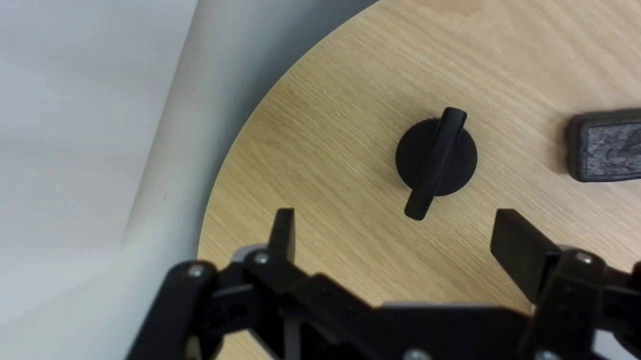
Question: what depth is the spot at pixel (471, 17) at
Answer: 30 centimeters from the camera.

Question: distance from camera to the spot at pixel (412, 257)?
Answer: Somewhere near 36 centimeters.

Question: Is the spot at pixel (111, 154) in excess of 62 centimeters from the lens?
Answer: no

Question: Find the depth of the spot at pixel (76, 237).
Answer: Somewhere near 26 centimeters.

